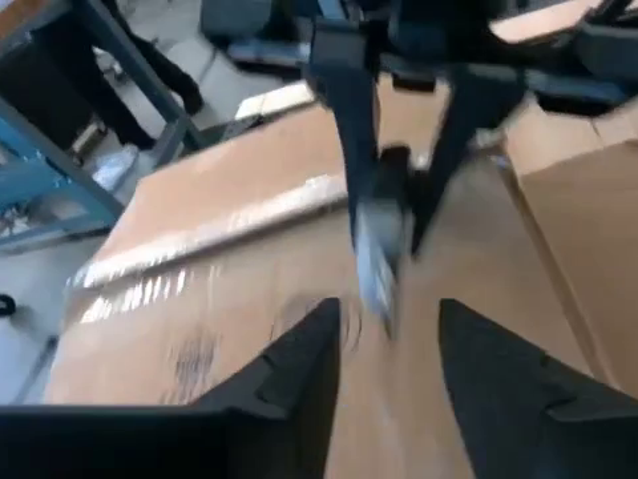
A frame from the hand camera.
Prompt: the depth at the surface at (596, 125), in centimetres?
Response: 45.5 cm

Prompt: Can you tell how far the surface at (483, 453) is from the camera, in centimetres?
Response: 7.7 cm

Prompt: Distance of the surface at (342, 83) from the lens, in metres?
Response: 0.168 m

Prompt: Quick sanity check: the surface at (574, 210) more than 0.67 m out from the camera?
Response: no

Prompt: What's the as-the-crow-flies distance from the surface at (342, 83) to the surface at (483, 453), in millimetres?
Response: 137 mm

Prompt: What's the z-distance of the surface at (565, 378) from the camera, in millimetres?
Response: 62 mm

